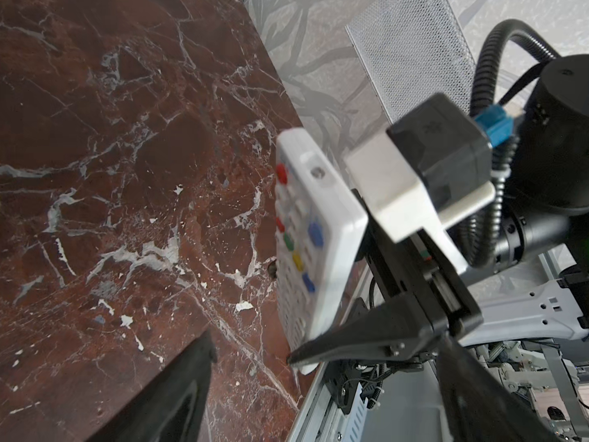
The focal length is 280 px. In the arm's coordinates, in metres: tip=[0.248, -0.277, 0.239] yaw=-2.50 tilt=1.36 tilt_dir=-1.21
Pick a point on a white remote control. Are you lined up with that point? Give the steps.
White remote control: pixel (321, 215)
Spot straight below the gripper: (64, 417)
Error right in the image ≈ -0.019 m, after correcting for the viewing angle (in raw pixels, the point is right of the landing spot)
Error up in the image ≈ 0.038 m
Image right, in the arm's axes = (cos(yaw), sin(yaw)) = (cos(-2.50), sin(-2.50)) = (-0.801, -0.598)
Image up, in the arm's axes = (-sin(yaw), cos(yaw)) = (0.598, -0.801)
Move = error right * image right + error up * image up = -0.019 * (-0.801, -0.598) + 0.038 * (0.598, -0.801) = (0.038, -0.019) m
Goal = tip + move = (0.248, -0.277) + (0.038, -0.019) = (0.286, -0.296) m
Length of the move = sqrt(0.038^2 + (-0.019)^2) = 0.042 m
Lined up (within 0.02 m)? 0.042 >= 0.02, so no
